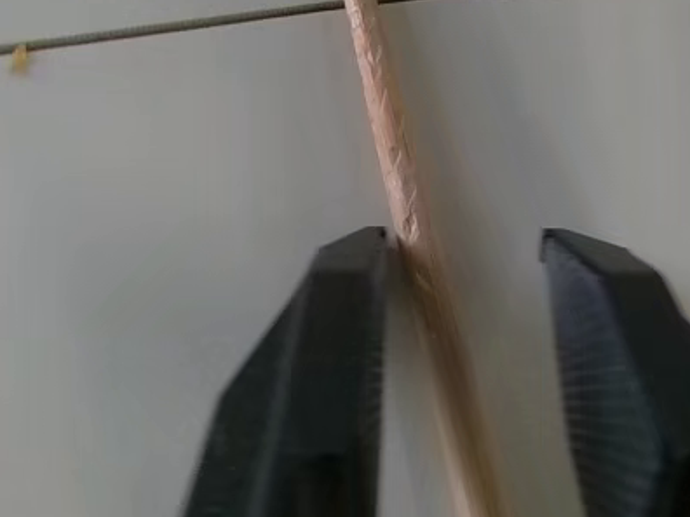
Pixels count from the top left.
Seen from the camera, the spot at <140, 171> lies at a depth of 111mm.
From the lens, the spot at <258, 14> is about 116mm away.
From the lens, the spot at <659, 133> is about 118mm away.
